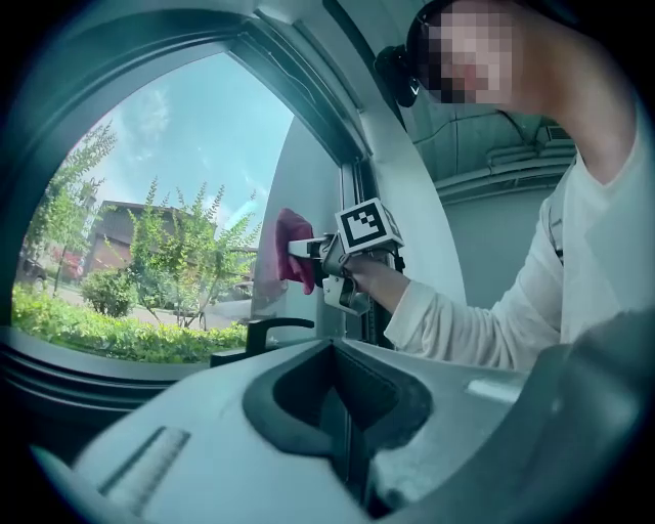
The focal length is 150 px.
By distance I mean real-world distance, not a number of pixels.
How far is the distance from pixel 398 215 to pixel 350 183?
0.797ft

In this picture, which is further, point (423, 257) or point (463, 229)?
point (463, 229)

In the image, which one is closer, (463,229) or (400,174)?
(400,174)

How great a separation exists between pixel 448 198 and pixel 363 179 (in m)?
1.849

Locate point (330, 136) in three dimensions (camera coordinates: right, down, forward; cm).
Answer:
(0.7, -52.4, 53.9)

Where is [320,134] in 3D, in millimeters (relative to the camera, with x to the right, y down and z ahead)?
(-31, -536, 538)

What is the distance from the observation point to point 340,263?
0.673 ft

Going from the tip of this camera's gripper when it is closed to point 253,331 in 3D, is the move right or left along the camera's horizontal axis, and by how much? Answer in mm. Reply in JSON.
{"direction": "left", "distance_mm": 109}

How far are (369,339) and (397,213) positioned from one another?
45.2cm

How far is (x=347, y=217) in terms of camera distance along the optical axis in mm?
207

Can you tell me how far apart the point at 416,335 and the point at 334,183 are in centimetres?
65.8

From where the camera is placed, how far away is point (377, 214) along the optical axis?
19.1cm

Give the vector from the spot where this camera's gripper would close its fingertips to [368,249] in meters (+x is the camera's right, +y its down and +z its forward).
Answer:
(0.045, -0.070, 0.085)

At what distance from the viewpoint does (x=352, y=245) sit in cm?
19.6

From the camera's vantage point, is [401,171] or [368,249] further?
[401,171]

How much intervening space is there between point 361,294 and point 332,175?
0.615m

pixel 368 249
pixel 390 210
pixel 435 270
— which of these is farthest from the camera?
pixel 390 210

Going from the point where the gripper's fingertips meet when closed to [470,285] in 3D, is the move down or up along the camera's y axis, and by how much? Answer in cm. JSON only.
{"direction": "down", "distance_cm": 20.7}

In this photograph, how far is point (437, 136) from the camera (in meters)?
1.213

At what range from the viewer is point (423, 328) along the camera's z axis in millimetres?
184

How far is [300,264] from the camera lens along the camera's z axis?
267 millimetres

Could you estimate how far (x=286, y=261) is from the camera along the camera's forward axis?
0.910ft

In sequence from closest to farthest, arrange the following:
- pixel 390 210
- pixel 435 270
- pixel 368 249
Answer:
pixel 368 249
pixel 435 270
pixel 390 210

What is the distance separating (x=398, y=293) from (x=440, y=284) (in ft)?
1.015

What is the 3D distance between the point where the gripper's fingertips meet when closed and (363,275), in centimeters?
12.2

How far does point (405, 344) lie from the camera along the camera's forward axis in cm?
19.1

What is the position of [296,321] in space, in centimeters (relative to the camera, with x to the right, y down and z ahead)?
(-5.3, 10.0, 24.6)
